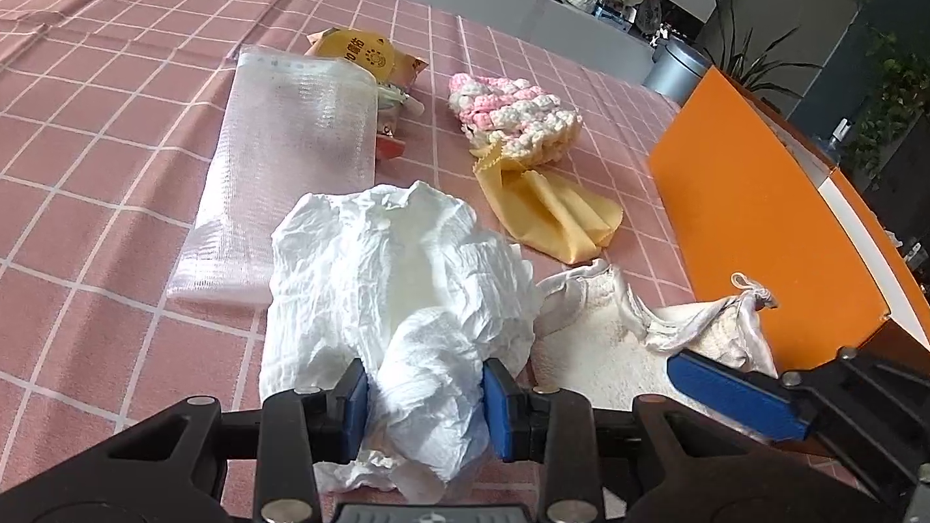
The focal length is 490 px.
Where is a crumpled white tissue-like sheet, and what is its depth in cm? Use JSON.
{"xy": [390, 277], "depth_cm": 13.8}
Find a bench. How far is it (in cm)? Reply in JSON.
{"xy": [38, 146], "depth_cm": 18.9}
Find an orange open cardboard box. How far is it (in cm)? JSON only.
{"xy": [749, 225], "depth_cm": 26.4}
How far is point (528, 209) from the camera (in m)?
0.282
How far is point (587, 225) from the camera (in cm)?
29.8
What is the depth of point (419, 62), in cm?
32.0
